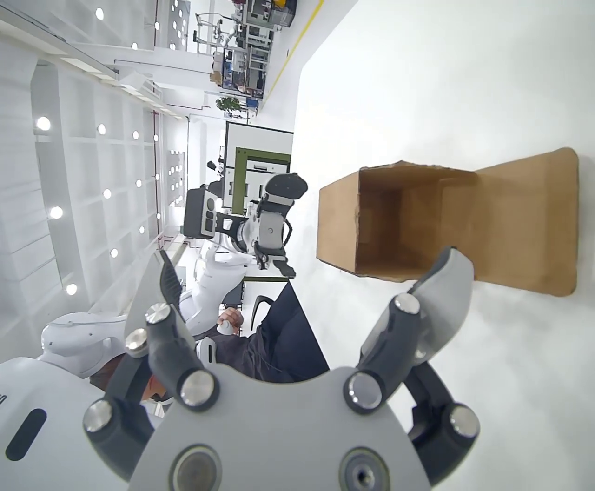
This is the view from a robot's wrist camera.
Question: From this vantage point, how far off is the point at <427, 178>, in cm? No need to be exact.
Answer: ~17 cm

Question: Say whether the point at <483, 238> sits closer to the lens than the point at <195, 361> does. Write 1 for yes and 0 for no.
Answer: 0

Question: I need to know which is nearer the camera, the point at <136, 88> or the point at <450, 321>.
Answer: The point at <450, 321>

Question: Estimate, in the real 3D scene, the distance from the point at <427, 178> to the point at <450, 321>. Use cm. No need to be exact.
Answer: ~13 cm

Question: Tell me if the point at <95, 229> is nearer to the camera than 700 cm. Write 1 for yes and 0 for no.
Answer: 1

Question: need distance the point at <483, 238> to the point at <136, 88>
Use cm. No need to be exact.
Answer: ~561 cm

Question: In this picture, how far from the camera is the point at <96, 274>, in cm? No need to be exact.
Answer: ~416 cm

